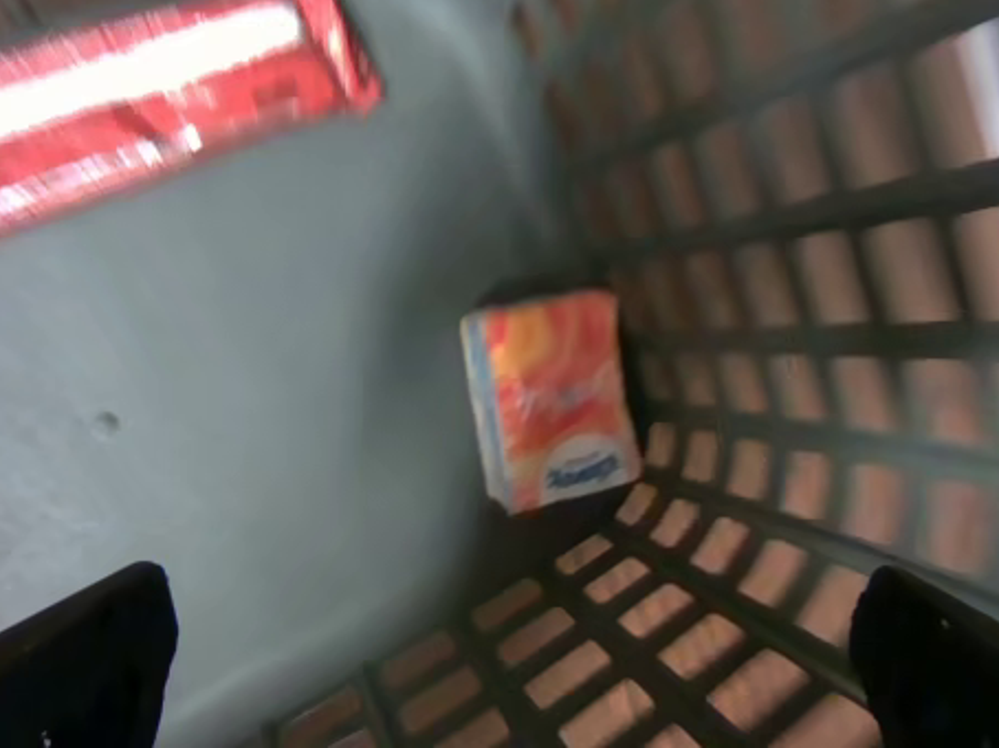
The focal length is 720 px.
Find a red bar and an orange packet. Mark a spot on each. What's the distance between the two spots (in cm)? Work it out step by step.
Red bar: pixel (62, 108), depth ≈ 20.6 cm
Orange packet: pixel (555, 403), depth ≈ 26.0 cm
Gap across the image ≈ 17.2 cm
Depth gap = 26.0 − 20.6 = 5.4 cm
Distance = √(gap across the image² + depth gap²) = √(17.2² + 5.4²) = 18.0 cm
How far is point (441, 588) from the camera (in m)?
0.272
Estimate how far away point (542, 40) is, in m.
0.249
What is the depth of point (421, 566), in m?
0.270
